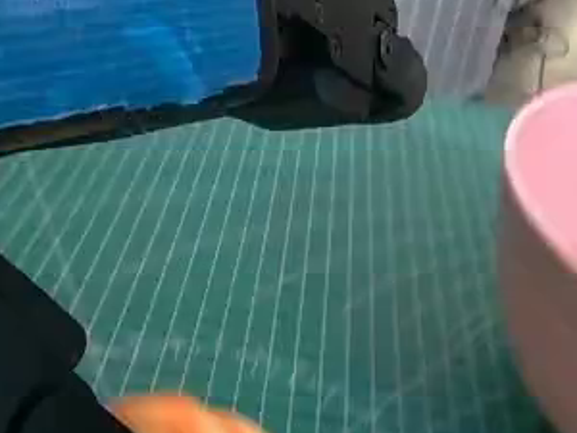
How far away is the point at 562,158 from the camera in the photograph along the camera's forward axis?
0.945 ft

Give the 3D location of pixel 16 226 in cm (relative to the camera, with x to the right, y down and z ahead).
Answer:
(-11.6, 0.4, 31.9)

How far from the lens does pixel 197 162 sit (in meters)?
0.384

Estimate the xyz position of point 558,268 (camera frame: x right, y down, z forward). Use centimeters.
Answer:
(6.8, 1.3, 19.1)

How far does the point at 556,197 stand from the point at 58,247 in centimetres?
20.0

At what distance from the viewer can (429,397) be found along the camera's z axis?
10.80 inches

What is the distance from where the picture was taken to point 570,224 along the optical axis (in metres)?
0.293

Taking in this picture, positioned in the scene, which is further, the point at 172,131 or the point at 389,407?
the point at 172,131

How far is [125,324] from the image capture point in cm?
28.1

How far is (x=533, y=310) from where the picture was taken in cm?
20.8

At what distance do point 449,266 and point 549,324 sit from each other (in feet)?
0.464

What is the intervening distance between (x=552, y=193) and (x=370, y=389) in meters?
0.100

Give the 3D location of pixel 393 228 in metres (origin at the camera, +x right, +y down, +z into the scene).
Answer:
(0.050, 0.005, 0.361)

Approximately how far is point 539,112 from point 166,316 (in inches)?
6.14

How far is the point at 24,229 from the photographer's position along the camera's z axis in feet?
1.040

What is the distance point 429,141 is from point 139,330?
0.228 metres

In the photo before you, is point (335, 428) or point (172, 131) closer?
point (335, 428)

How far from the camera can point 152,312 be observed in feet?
0.945

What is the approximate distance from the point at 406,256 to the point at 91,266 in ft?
0.455

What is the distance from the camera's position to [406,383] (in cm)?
27.8
